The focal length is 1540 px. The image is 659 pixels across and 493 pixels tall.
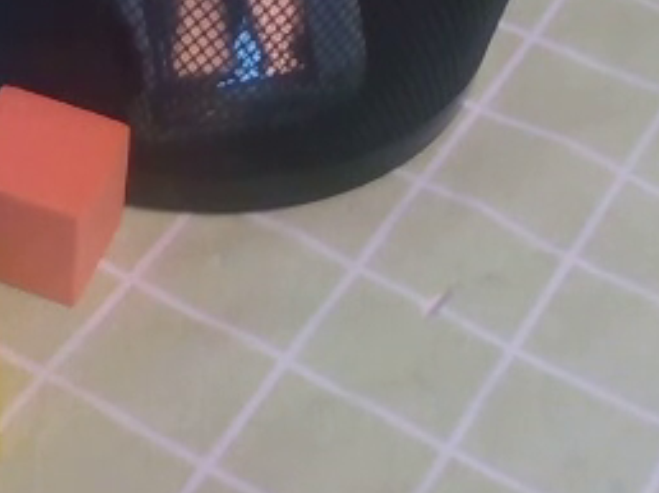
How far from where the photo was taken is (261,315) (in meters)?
0.419

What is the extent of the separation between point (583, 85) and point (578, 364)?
0.115m

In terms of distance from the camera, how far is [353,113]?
1.435 ft

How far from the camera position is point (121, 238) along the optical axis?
1.410 feet

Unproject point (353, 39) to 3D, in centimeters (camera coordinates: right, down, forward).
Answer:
(0.6, -5.5, 42.2)

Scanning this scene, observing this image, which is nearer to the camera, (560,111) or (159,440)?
(159,440)

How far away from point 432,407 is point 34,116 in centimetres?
12.9

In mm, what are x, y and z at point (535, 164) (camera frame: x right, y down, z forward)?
(62, -24, 477)

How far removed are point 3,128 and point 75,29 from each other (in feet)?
0.104

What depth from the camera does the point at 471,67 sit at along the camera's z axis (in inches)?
18.74

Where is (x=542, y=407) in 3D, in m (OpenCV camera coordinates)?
(0.057, 0.043, 0.413)

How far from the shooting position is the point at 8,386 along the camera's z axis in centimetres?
39.0

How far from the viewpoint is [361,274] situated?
1.428 feet

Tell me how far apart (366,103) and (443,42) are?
0.032 m

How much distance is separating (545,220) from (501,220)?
1.3cm

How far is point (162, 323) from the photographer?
1.351 feet

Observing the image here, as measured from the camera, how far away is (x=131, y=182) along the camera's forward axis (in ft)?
1.414

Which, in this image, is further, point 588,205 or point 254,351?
point 588,205

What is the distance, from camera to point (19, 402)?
0.387 m

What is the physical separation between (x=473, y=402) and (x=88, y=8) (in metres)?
0.143
